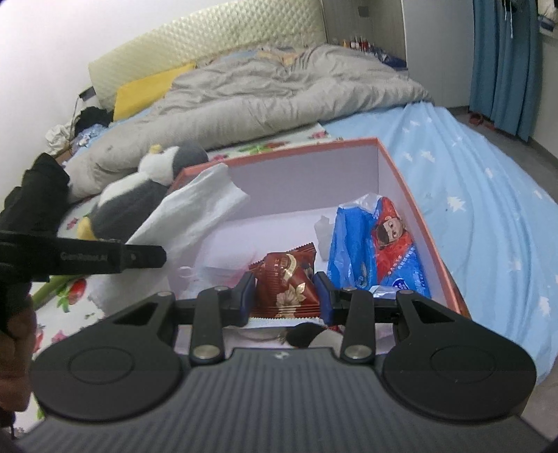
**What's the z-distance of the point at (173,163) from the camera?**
46.0 cm.

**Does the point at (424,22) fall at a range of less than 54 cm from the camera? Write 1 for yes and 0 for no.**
0

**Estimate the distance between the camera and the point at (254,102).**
63.5 cm.

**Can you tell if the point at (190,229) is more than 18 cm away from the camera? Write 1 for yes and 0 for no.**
1

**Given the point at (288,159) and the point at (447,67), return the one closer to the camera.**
The point at (288,159).

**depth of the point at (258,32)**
145.0 cm.

